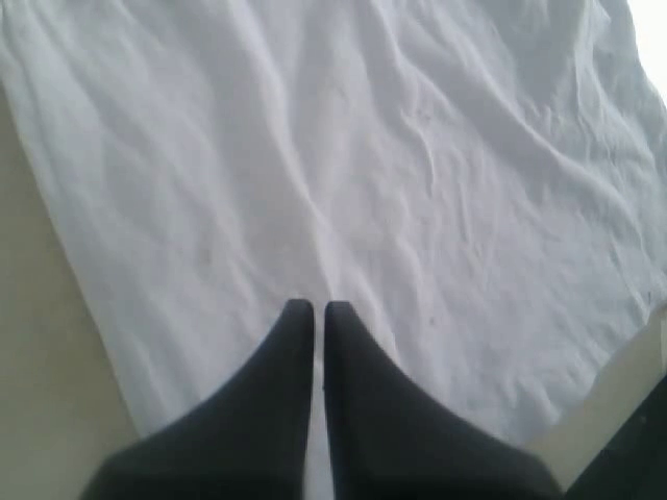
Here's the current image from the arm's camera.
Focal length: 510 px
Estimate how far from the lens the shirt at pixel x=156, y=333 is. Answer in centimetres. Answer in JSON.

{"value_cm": 19.7}

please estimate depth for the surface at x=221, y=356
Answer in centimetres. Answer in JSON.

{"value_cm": 20.9}

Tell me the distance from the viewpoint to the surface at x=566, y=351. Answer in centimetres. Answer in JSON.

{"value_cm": 32.2}

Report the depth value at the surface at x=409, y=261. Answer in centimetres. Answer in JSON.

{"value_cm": 26.5}

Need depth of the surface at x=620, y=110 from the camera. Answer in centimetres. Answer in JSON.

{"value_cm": 39.2}

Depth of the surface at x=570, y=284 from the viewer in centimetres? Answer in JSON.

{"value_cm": 33.4}

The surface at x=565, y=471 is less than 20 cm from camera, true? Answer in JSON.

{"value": false}

